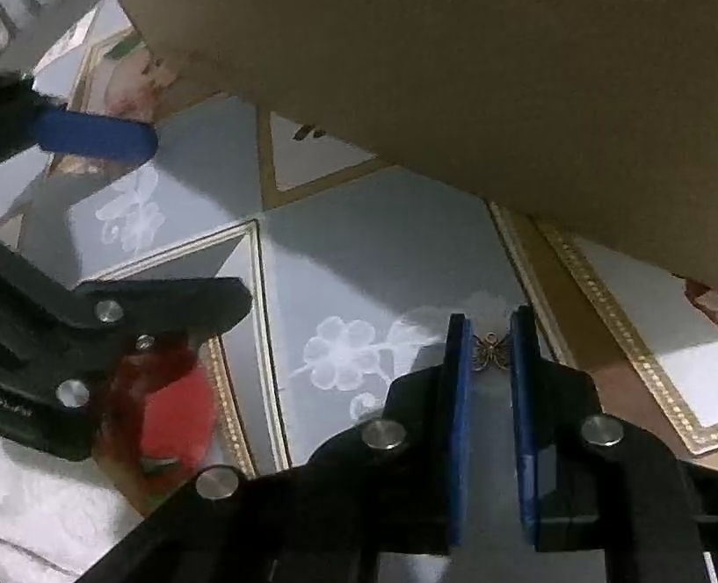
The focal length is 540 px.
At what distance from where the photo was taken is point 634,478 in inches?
2.59

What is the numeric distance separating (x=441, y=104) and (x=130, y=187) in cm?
15.5

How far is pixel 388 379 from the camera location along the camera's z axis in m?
0.143

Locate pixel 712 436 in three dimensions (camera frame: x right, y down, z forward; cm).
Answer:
(8.0, 3.8, 10.5)

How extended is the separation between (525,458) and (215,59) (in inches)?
7.23

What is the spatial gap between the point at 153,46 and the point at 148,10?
4.2 centimetres

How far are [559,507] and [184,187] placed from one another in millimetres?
182

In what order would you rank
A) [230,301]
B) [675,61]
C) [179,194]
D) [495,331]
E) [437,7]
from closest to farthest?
[675,61] → [437,7] → [495,331] → [230,301] → [179,194]

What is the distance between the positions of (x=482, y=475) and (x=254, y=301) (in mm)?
86

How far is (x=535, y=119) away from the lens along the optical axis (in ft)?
0.348

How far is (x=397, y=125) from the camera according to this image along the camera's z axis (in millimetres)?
148

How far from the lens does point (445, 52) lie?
0.105m

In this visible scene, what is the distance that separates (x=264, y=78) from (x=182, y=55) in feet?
0.221

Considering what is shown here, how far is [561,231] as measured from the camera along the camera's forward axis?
0.143m

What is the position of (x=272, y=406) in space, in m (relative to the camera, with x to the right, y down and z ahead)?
(-0.025, 0.033, 0.151)

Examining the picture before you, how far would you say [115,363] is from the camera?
0.392 feet

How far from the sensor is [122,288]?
131 mm

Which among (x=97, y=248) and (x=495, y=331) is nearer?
(x=495, y=331)

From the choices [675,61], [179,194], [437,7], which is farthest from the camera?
[179,194]

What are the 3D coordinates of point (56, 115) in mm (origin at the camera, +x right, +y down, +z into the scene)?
(-125, -62, 185)

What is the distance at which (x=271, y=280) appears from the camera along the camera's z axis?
17.1cm

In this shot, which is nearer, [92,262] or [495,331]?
[495,331]
